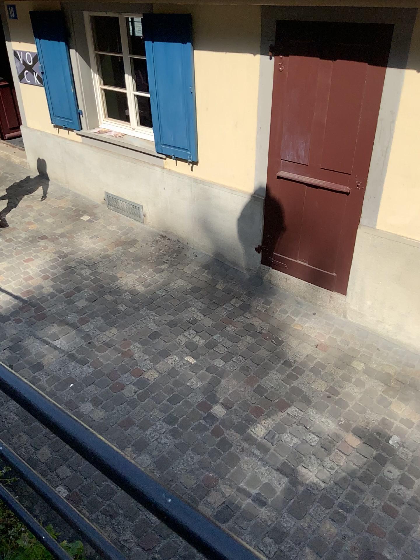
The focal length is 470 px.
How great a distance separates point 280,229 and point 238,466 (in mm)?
2134

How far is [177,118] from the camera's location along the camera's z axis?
14.5ft

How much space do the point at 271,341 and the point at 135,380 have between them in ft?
3.97

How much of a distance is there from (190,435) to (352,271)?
1.90 meters

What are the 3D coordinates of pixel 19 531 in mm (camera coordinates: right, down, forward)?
(-631, 835, 1536)

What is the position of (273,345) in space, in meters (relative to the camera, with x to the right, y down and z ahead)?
(0.53, 0.57, 3.98)

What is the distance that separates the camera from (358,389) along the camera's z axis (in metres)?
3.59

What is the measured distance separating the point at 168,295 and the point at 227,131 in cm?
161

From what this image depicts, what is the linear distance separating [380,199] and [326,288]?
3.33 ft

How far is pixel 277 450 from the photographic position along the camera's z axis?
10.2ft

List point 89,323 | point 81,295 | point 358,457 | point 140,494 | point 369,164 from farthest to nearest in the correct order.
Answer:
point 81,295, point 89,323, point 369,164, point 358,457, point 140,494

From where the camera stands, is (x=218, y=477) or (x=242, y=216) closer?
(x=218, y=477)

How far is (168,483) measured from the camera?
9.41ft

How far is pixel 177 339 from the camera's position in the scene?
4008 millimetres

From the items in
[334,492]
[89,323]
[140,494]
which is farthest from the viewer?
[89,323]

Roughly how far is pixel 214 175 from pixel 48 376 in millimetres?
2354

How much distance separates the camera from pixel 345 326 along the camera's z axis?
13.6 ft

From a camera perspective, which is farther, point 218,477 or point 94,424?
point 94,424

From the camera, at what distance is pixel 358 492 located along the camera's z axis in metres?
2.90

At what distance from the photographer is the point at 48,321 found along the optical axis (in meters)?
4.11

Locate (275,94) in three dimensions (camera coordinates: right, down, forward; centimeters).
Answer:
(51, -146, 369)

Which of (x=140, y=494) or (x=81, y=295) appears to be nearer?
(x=140, y=494)

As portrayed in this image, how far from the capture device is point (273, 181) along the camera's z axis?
407 centimetres
